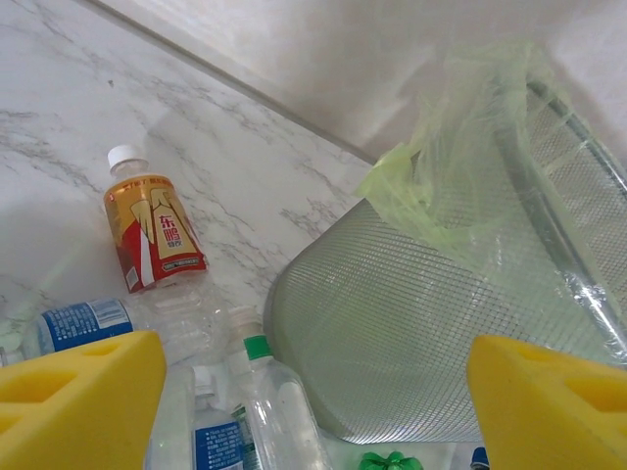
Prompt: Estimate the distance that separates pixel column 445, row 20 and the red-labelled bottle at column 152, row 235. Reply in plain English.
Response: The distance from pixel column 445, row 20 to the red-labelled bottle at column 152, row 235 is 427 mm.

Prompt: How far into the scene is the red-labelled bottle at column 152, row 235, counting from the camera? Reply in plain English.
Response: The red-labelled bottle at column 152, row 235 is at a depth of 295 mm.

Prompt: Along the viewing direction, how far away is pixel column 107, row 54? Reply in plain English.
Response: Looking through the camera, pixel column 107, row 54 is about 416 mm away.

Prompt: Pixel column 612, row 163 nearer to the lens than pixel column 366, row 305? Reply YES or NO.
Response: NO

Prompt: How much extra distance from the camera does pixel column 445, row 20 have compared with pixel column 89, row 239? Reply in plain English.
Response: The depth of pixel column 445, row 20 minus the depth of pixel column 89, row 239 comes out to 147 mm.

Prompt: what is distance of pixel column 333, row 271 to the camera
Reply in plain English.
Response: Relative to the camera, pixel column 333, row 271 sits at a depth of 304 mm.

